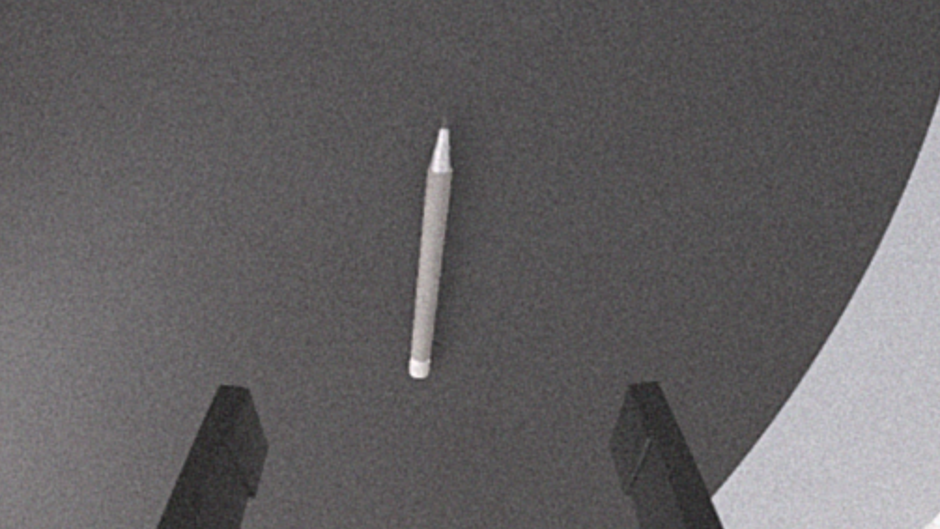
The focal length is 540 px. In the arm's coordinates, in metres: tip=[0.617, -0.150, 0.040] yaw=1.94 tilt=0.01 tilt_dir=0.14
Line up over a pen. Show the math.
Pen: pixel (430, 253)
Where the gripper would land: (437, 249)
Offset right in the image ~ -0.003 m
Offset up in the image ~ -0.001 m
Image right, in the arm's axes = (cos(yaw), sin(yaw)) = (cos(1.94), sin(1.94)) = (-0.361, 0.933)
Image up, in the arm's axes = (-sin(yaw), cos(yaw)) = (-0.933, -0.361)
Move = offset right * image right + offset up * image up = -0.003 * (-0.361, 0.933) + (-0.001) * (-0.933, -0.361) = (0.002, -0.002) m
Goal = tip + move = (0.617, -0.150) + (0.002, -0.002) = (0.619, -0.152) m
Length of the move = sqrt(0.002**2 + (-0.002)**2) = 0.003 m
Lined up before the move (within 0.02 m)? 0.003 < 0.02, so yes
